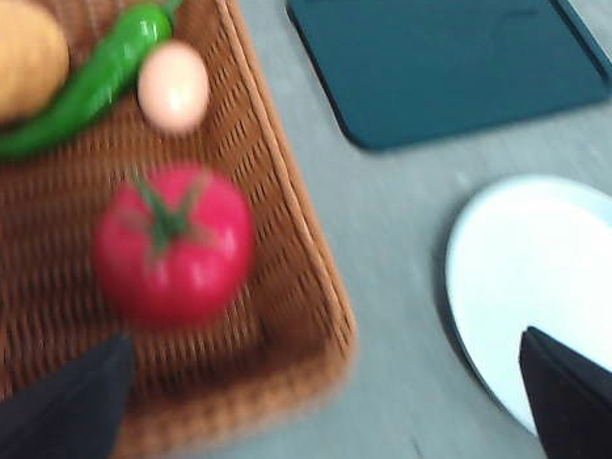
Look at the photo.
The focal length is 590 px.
(1) How far in front of the end effector tip, along its axis, is the brown wicker basket near (1, 302), in centimeters? Number only.
Solution: 17.2
(2) How far in front of the end effector tip, along its axis, is the egg near (174, 88), in centimeters? Number only.
Solution: 25.6
(3) How far in front of the end effector tip, along its axis, is the tomato near (174, 235), in centimeters? Number only.
Solution: 15.3
(4) How far in front of the end effector tip, along its axis, is the green pepper near (96, 85), in centimeters? Number only.
Solution: 25.8
(5) Is the brown wicker basket near (1, 302) left or right of the robot hand?
Solution: left
(6) Relative to the gripper, is the tomato near (174, 235) on the left? Answer yes or no.
Solution: Yes
(7) Calculate the end-effector-frame translation, excluding approach, that aligns the gripper with the green pepper near (96, 85). [centimeters] Number only. Use signs: + is right and up.
Solution: -14.1, 1.2
(8) the move, not forward, that aims the claw at the egg near (174, 88), in centimeters? Number only. Count right and up as positive.
Solution: -9.4, 1.0
